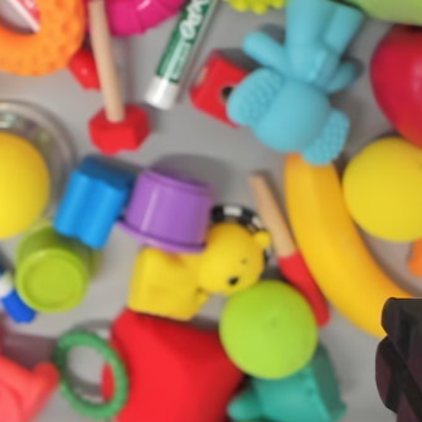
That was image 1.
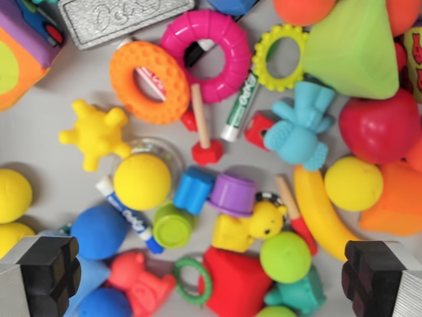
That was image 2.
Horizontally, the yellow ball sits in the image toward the right.
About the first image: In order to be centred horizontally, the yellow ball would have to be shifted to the left.
